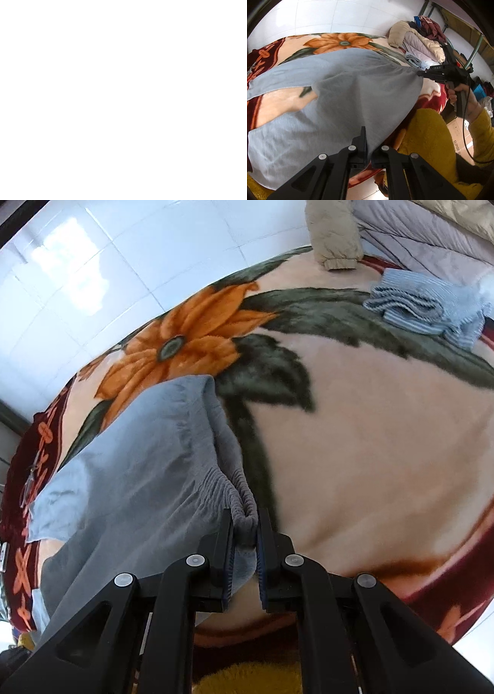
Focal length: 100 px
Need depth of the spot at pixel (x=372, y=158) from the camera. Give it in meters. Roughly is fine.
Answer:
0.07 m
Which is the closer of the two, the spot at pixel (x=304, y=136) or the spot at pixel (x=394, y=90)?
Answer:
The spot at pixel (x=304, y=136)
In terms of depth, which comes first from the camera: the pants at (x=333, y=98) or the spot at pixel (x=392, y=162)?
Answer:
The spot at pixel (x=392, y=162)
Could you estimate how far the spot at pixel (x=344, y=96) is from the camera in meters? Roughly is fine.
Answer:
0.22 m
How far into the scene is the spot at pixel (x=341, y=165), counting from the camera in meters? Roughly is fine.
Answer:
0.06 m
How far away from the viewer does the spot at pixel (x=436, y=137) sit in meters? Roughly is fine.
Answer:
0.17 m
